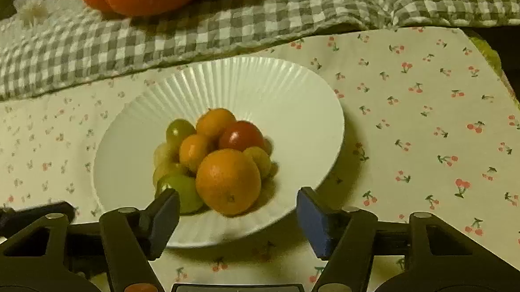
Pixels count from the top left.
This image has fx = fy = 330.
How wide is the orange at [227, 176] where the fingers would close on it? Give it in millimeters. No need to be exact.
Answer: 42 mm
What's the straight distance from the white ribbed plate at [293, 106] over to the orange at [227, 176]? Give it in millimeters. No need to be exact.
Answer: 112 mm
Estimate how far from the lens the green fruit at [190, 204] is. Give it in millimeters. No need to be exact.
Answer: 219 mm
